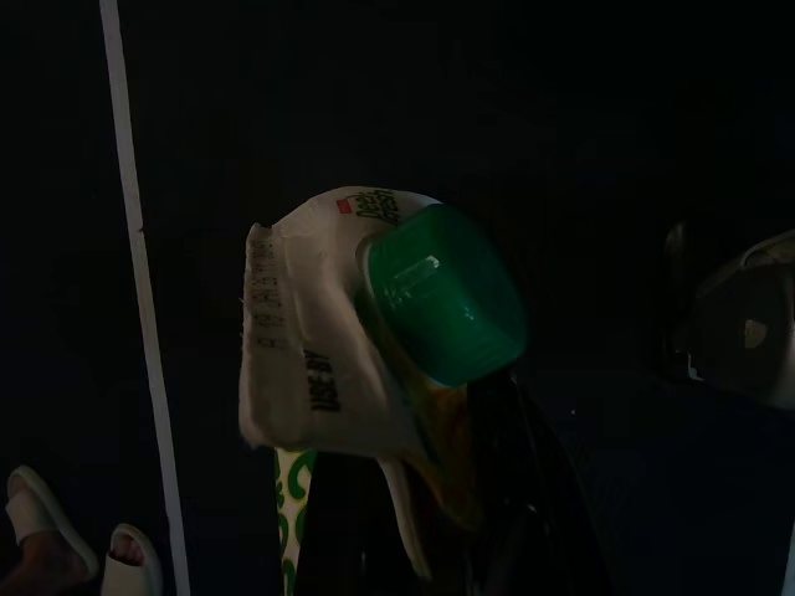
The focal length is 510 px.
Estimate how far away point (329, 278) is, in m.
0.074
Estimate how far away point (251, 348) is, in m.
0.063
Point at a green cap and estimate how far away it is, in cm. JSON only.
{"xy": [445, 294], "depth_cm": 6.5}
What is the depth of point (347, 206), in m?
0.089
